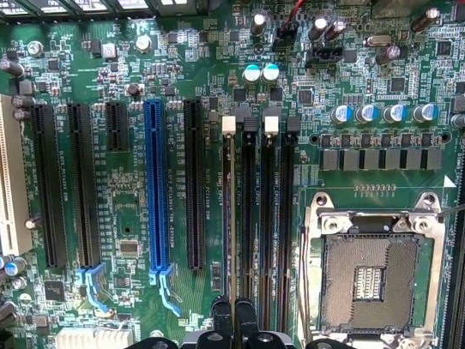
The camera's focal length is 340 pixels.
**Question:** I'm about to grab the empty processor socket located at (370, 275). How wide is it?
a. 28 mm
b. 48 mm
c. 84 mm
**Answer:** b

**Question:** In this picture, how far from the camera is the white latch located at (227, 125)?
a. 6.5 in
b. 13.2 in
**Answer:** a

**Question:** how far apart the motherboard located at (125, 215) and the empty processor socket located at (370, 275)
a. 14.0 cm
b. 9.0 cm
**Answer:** a

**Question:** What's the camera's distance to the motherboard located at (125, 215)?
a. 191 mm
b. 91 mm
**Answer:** a

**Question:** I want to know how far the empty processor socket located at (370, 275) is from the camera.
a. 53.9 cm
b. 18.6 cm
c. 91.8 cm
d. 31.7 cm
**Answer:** b

